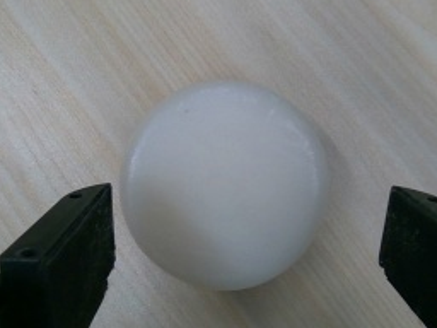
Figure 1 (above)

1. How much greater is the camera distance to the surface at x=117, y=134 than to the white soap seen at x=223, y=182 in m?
0.036
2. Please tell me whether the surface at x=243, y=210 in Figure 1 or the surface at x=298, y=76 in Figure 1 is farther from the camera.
surface at x=298, y=76 in Figure 1
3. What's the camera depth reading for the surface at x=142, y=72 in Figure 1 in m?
0.144
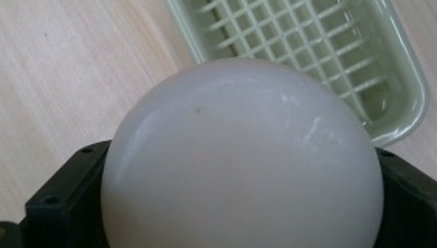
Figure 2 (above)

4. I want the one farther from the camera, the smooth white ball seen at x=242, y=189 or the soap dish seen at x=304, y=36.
soap dish
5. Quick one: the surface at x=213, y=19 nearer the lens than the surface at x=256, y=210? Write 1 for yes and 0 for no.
0
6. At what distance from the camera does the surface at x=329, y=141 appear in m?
0.073
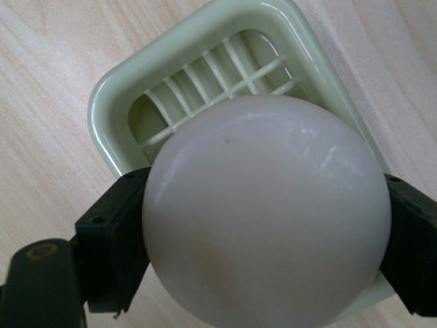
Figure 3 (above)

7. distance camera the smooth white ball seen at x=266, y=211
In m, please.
0.072
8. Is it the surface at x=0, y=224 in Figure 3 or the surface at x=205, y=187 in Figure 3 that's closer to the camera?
surface at x=205, y=187 in Figure 3
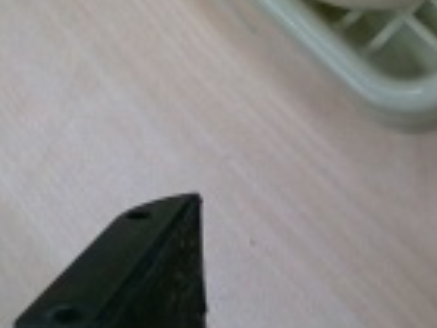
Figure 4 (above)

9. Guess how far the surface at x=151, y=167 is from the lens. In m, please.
0.212
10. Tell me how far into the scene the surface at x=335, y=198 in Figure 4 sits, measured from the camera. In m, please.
0.194
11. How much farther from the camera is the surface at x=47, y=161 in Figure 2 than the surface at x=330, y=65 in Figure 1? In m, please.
0.048
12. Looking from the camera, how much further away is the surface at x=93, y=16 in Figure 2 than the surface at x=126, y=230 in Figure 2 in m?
0.110
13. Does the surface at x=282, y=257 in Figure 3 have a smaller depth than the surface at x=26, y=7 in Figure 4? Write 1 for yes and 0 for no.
1
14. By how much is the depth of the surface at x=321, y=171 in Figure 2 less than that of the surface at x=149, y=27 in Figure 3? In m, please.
0.056
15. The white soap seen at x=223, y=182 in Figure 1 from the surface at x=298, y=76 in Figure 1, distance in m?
0.061
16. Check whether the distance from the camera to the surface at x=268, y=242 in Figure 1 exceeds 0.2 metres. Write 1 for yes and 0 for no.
0
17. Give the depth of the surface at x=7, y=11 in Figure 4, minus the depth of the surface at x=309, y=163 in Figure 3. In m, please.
0.160
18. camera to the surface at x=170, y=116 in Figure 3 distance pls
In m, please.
0.118
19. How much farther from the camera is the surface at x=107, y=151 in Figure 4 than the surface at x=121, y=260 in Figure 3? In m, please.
0.146
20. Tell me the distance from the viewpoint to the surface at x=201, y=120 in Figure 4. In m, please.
0.208
